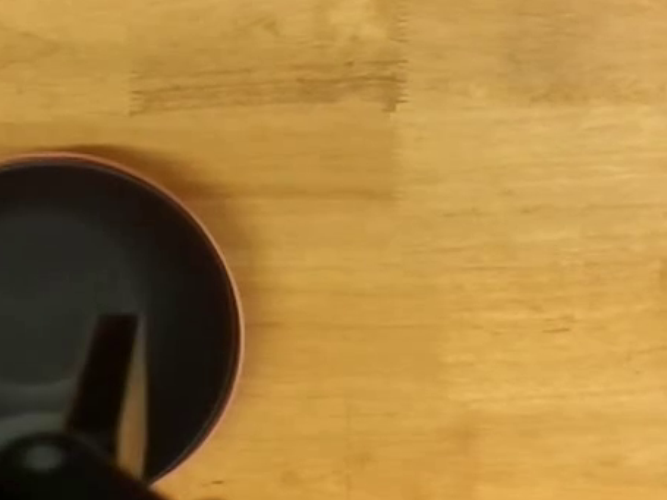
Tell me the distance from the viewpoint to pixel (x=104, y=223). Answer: Around 52.0 cm.
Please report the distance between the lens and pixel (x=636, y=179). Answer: Around 55.0 cm.
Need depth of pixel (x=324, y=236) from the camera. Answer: Around 54.7 cm.
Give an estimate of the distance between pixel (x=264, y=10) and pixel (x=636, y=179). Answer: Around 20.2 cm.
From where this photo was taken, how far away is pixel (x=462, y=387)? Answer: Around 57.1 cm.
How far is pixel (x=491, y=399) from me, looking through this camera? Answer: Around 57.3 cm.
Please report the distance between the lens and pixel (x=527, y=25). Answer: Around 52.8 cm.
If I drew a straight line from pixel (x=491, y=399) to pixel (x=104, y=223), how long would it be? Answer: Around 22.1 cm.
